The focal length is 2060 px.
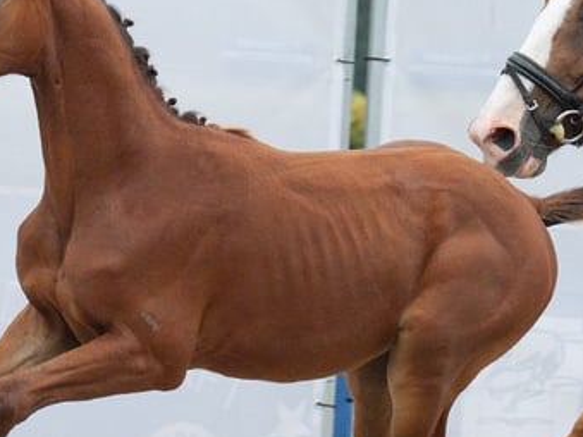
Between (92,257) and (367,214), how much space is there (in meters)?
0.81

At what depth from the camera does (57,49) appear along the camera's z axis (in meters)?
5.12

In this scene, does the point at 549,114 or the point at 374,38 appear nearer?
the point at 549,114

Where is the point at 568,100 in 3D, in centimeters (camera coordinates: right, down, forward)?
(68, -29, 511)

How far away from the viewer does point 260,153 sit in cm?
543

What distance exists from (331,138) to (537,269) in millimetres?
1359

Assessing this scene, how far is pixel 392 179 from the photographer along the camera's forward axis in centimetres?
550

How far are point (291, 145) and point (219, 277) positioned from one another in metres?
1.59

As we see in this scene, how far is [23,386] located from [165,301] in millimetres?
423

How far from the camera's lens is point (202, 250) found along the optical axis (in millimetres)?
5148

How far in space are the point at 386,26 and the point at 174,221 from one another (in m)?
1.88

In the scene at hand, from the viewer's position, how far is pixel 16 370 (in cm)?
508

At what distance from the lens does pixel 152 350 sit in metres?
5.01

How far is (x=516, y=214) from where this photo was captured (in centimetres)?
556

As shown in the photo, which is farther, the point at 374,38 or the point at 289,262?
the point at 374,38

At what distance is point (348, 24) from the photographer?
6800 mm

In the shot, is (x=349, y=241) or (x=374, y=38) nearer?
(x=349, y=241)

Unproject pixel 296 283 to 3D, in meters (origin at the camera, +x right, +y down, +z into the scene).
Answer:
(0.01, 0.16, 5.26)

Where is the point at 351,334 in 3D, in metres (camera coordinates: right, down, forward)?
(0.15, 0.30, 5.32)

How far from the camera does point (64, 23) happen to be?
5122 millimetres

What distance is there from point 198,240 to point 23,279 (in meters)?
0.46
